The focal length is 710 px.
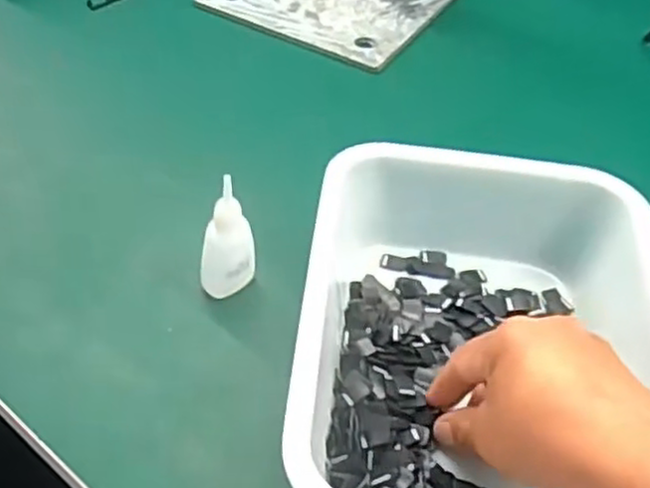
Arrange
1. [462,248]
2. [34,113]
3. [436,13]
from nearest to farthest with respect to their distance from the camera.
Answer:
[462,248] → [34,113] → [436,13]

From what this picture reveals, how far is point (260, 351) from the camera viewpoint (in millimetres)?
406

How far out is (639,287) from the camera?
0.402 metres

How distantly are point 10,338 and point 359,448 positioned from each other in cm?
21.1

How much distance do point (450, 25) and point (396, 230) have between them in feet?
0.969

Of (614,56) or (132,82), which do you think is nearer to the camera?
(132,82)

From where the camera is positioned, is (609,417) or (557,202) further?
(557,202)

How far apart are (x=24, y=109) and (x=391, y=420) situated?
0.380 m

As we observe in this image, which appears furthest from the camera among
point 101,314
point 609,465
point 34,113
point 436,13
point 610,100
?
point 436,13

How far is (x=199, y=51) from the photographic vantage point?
2.008 ft

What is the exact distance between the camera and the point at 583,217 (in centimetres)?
44.7

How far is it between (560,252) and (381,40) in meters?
0.280

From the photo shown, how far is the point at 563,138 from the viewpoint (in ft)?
1.972

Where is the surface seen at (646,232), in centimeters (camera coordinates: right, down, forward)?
(17.5, -0.5, 41.7)

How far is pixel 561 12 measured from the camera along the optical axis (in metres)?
0.724

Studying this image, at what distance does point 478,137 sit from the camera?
59.0 centimetres

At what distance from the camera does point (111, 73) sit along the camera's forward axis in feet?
1.902

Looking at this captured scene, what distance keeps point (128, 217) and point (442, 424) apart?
0.802ft

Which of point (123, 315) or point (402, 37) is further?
point (402, 37)

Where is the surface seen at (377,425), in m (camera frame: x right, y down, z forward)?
(0.026, 0.093, 0.363)

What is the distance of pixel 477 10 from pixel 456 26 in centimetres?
4.3

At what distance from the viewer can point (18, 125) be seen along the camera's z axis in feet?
1.739

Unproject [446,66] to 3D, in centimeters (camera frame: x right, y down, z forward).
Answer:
(10.0, -15.0, 63.6)
